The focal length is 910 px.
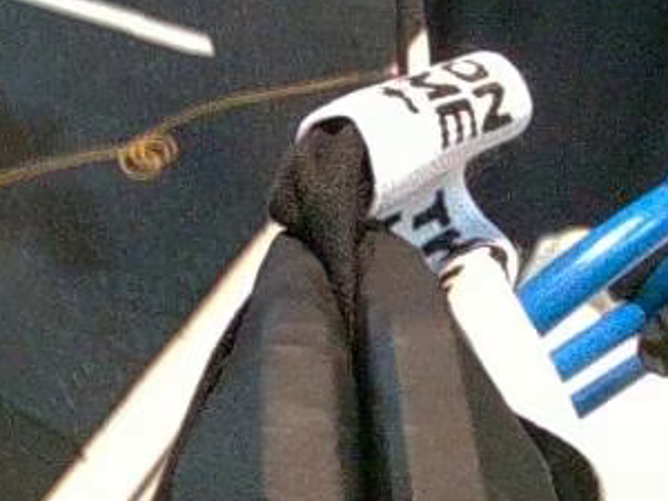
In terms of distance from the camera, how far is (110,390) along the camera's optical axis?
3.359 feet

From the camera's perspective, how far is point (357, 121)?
11.2cm

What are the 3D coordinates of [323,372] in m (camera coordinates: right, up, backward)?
(-0.001, -0.010, -0.074)

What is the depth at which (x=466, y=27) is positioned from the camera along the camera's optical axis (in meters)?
0.89

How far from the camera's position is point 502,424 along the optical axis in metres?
0.07

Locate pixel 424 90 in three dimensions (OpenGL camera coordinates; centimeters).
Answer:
(1.2, 2.2, -12.4)

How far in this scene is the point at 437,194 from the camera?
121mm

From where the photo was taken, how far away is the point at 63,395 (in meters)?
1.02

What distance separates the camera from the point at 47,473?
964mm

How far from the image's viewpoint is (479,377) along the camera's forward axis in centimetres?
7.4

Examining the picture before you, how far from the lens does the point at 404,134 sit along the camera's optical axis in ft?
0.37
